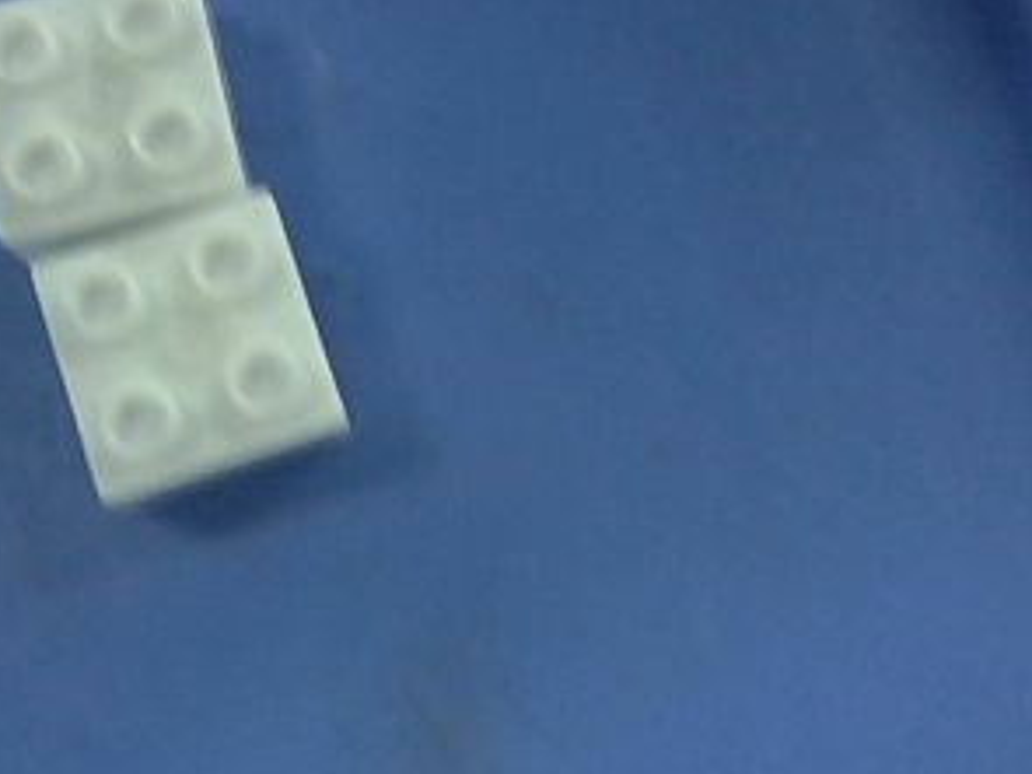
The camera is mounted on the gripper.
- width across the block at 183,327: 3.2 centimetres
